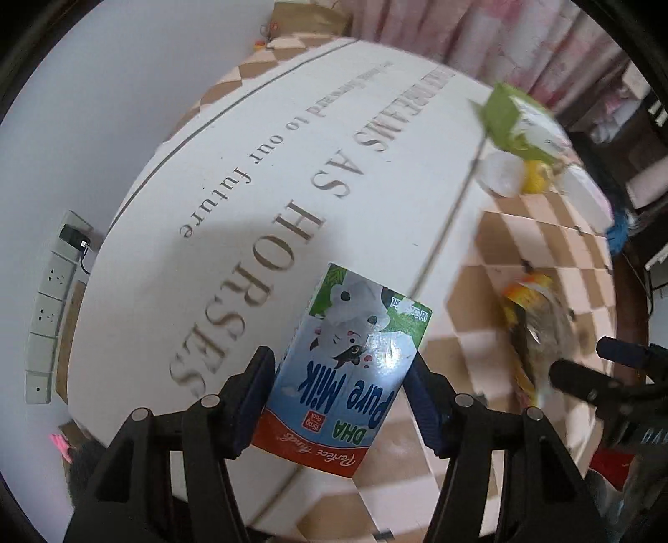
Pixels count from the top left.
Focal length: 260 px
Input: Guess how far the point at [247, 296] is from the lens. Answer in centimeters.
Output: Approximately 13.7 cm.
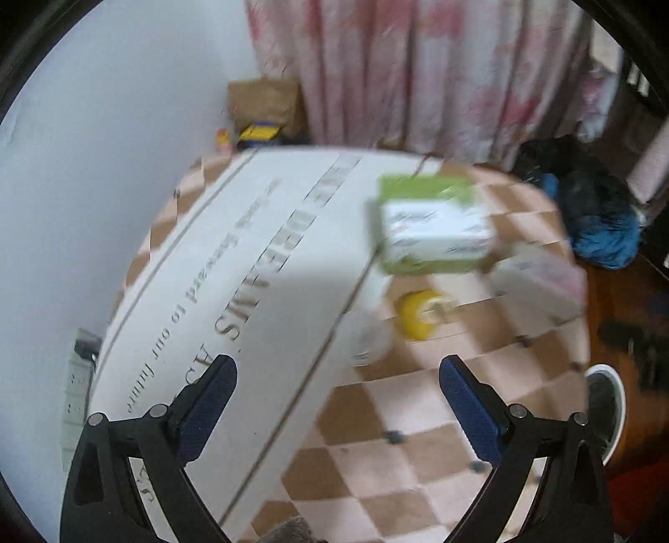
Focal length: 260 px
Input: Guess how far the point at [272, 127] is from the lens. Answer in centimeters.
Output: Approximately 78.0 cm.
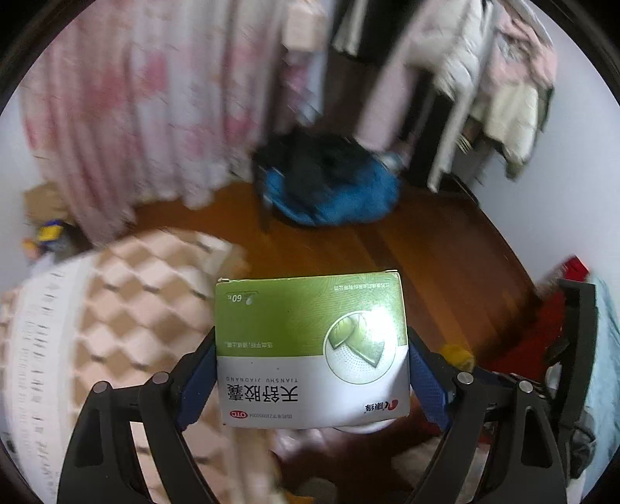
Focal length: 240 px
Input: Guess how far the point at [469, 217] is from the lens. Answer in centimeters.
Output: Approximately 141.6 cm.
